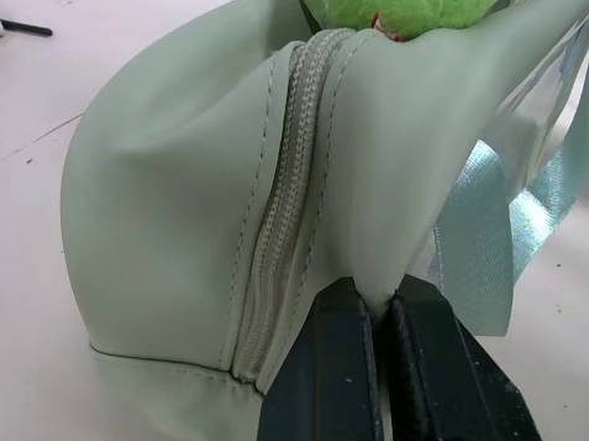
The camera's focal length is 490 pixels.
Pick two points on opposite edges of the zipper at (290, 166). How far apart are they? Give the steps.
Real span: about 8.3 cm
Opposite edges: (236, 375), (326, 31)
Span in the image = sqrt((326 - 236)^2 + (375 - 31)^2) = 356 px
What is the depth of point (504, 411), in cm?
6.3
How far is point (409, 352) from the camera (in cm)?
6.9
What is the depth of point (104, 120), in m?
0.105
